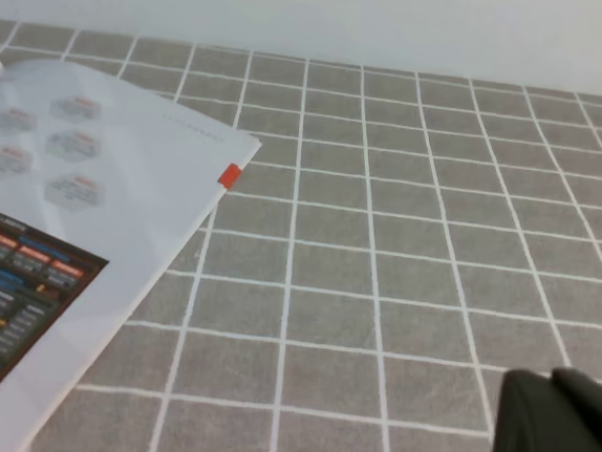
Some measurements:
In the depth comparison of point (259, 318) and point (441, 155), the closer one is point (259, 318).
Looking at point (49, 245) and point (391, 48), what sits nearer the lens is point (49, 245).
Point (510, 190) appears at a camera distance of 0.45 meters.
The picture puts point (513, 44) at a depth of 0.56 meters.
The z-distance from the camera to point (47, 284) is 0.31 meters.
As the crow flies, point (513, 44) to point (47, 284) is 0.44 meters.
